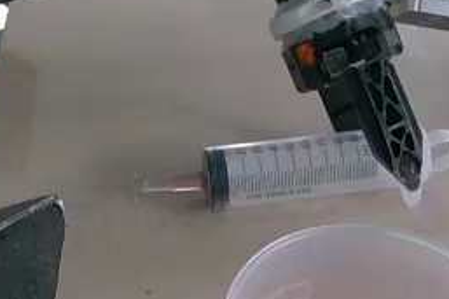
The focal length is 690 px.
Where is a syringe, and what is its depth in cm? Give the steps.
Position in the image: (334, 163)
Endpoints: (267, 141), (273, 201)
Size in pixels = √((273 - 267)² + (201 - 141)²) = 60 px
Physical size ≈ 3.4 cm
Depth = focal length · physical size / size in pixels = 690 · 3.4 / 60 = 39.1 cm
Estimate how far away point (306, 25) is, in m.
0.36
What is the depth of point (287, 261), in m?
0.23
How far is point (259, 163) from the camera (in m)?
0.38
